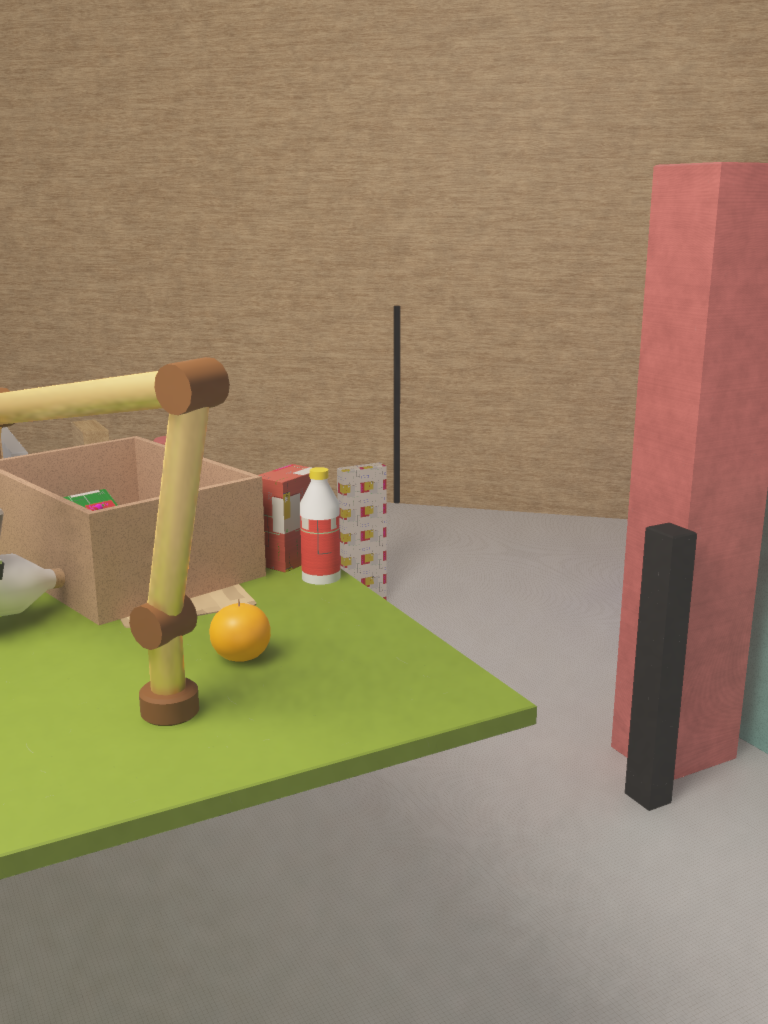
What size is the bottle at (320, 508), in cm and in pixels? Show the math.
Real size ~ 19.0 cm
Edge pixels: (320, 467), (320, 583)
Size in pixels = 583 - 467 = 116 px
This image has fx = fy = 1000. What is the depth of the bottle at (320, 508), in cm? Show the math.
Distance = focal length * real size / size in pixels = 1000 * 19.0 / 116 = 163.8 cm
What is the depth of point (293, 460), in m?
5.12
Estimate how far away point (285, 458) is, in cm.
512.9
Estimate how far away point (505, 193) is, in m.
4.50
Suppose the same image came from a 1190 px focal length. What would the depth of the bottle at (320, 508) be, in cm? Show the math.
Distance = focal length * real size / size in pixels = 1190 * 19.0 / 116 = 194.9 cm
